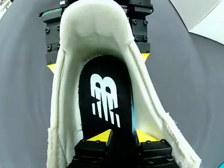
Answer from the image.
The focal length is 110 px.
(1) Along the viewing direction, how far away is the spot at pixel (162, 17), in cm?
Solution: It's roughly 20.8 cm from the lens.
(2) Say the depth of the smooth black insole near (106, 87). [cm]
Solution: The depth is 11.1 cm.
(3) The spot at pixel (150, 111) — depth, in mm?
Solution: Approximately 79 mm.
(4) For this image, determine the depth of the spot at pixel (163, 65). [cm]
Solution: The depth is 17.4 cm.
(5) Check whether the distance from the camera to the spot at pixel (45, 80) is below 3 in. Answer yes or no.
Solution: No
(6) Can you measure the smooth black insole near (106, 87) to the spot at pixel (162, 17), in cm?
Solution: Approximately 23.0 cm.
